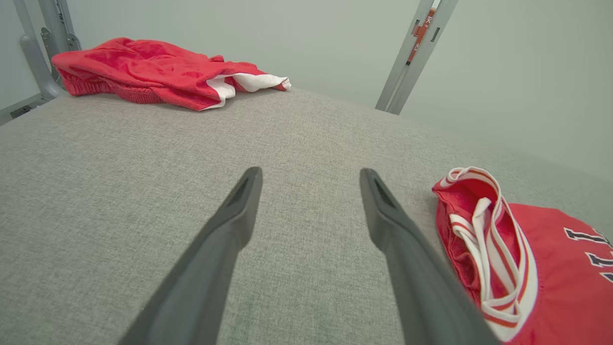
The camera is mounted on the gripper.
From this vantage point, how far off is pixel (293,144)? 11.0 inches.
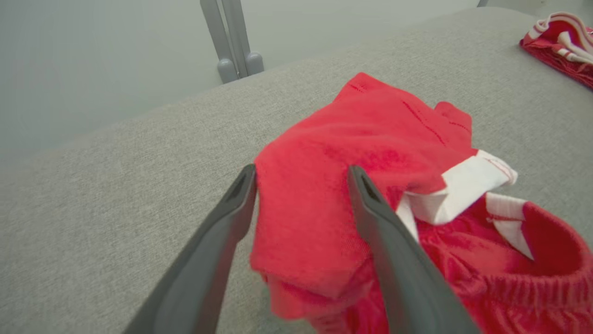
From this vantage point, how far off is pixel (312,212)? 4.0 inches.
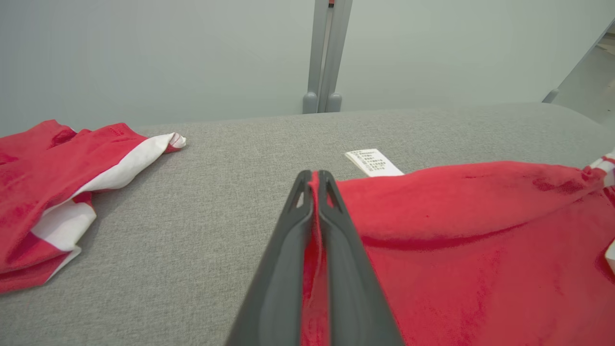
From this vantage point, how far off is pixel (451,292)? 6.4 inches.
